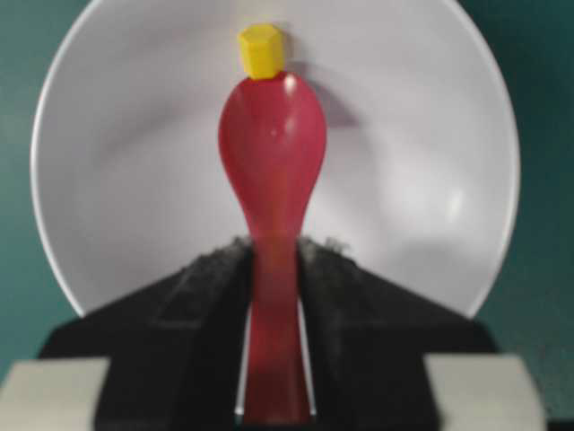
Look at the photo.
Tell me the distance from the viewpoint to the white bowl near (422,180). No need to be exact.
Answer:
21 centimeters
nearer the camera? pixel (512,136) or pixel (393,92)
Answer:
pixel (512,136)
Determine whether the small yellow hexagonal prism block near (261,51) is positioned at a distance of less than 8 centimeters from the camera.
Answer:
no
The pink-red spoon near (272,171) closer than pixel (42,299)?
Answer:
yes
